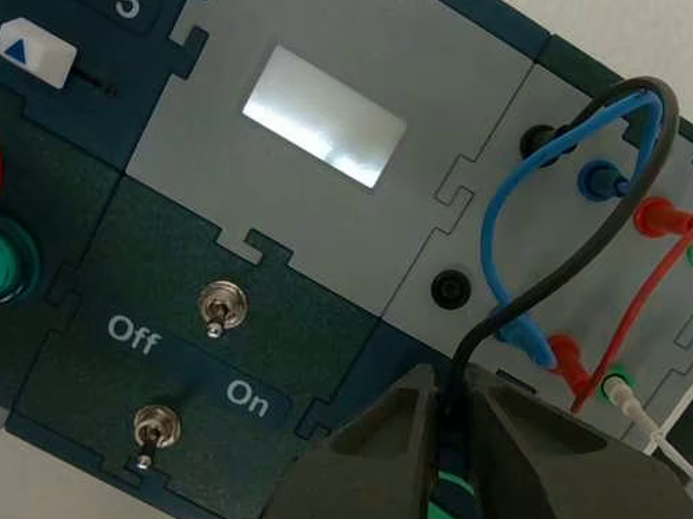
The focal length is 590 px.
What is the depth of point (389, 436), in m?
0.096
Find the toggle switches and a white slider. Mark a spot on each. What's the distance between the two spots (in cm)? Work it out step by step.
Toggle switches: pixel (221, 305), depth ≈ 20.3 cm
White slider: pixel (36, 53), depth ≈ 17.5 cm
Offset across the image ≈ 9.0 cm
Depth offset = 20.3 − 17.5 = 2.8 cm
Distance = √(offset across the image² + depth offset²) = √(9.0² + 2.8²) = 9.4 cm
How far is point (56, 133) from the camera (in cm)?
19.4
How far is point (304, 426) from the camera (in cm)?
21.6
